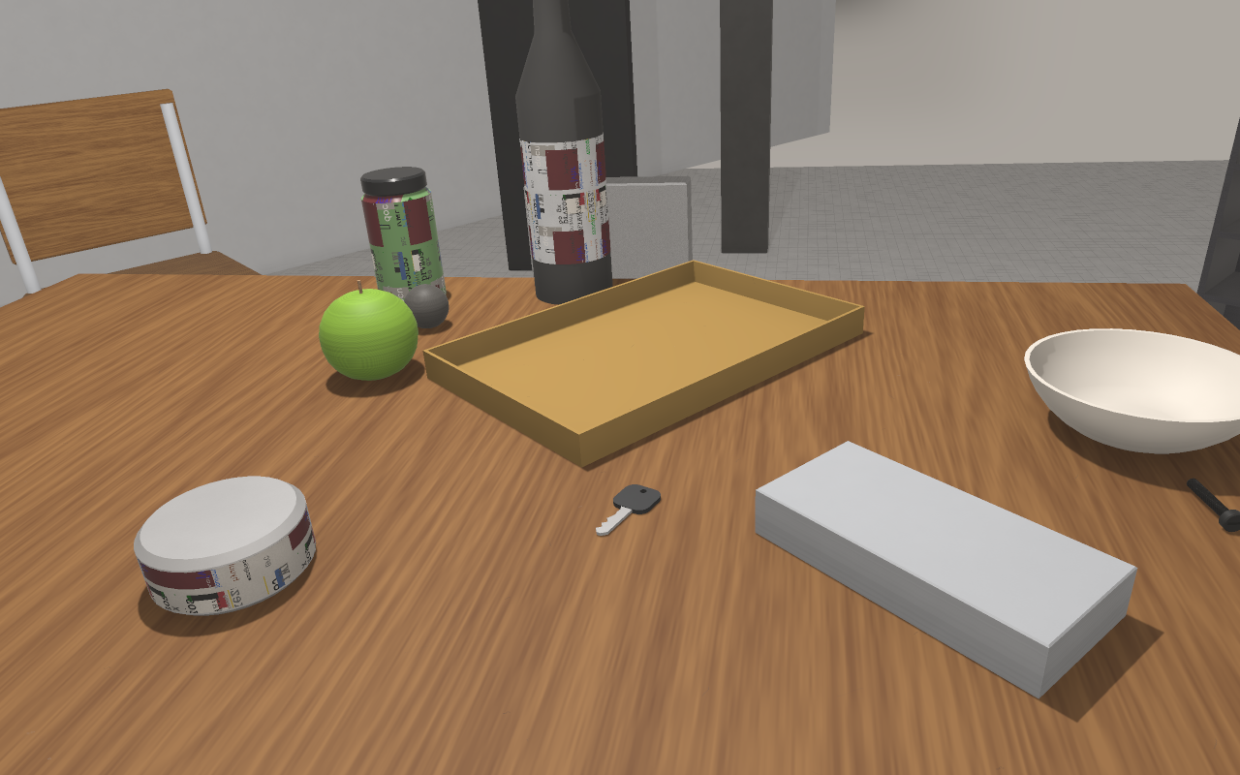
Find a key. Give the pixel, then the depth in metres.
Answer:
[629, 505], 0.502 metres

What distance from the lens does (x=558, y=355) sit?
705 mm

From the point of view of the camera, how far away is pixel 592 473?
542mm

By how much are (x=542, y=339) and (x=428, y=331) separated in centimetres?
11.3

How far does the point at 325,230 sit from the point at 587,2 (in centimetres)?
149.5

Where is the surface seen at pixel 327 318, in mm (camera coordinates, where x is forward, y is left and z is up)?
(657, 221, 52)

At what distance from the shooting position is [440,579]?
454 mm

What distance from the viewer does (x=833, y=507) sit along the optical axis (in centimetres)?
44.3

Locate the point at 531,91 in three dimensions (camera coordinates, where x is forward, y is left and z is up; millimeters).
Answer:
(744, 76, 254)

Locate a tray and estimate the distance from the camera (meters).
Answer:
(638, 355), 0.696 meters

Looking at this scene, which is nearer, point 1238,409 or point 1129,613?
point 1129,613

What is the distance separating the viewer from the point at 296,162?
11.507 feet

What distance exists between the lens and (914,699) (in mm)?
363

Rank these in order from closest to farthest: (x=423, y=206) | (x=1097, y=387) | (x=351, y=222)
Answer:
(x=1097, y=387), (x=423, y=206), (x=351, y=222)

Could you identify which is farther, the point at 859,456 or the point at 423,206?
the point at 423,206

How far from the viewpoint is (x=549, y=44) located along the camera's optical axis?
0.736 metres

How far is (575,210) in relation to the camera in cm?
78.1

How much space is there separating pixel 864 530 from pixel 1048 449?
0.187 m

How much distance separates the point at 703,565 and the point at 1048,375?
29.3 centimetres
